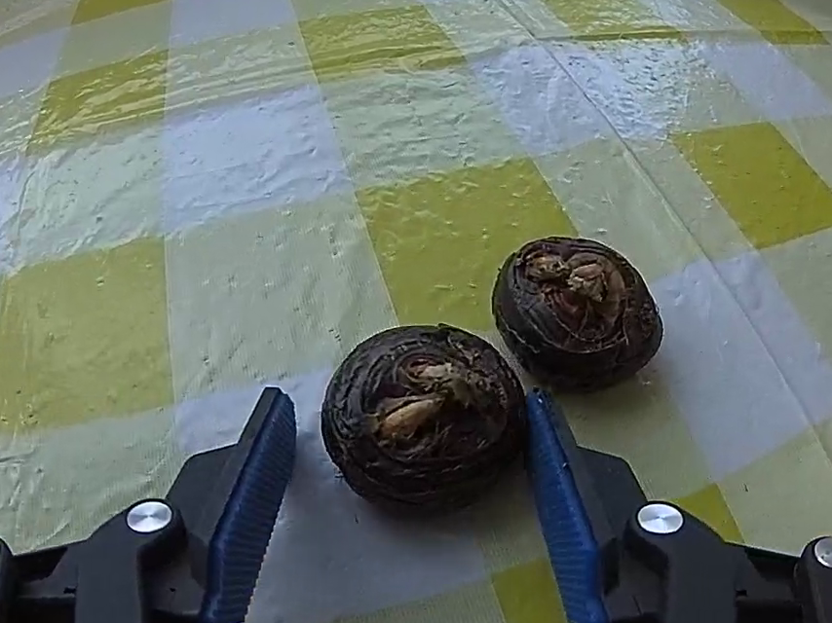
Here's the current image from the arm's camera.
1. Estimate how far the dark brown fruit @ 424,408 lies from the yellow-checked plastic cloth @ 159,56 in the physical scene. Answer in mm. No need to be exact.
197 mm
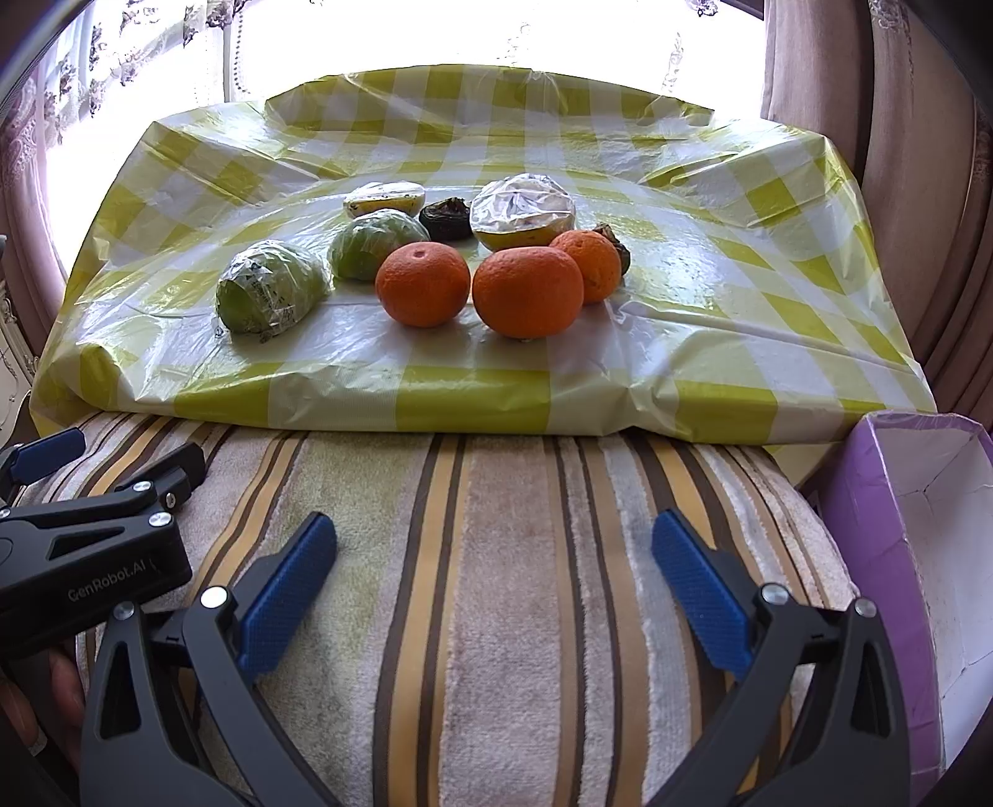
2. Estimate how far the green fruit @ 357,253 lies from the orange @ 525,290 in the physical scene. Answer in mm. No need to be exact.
102 mm
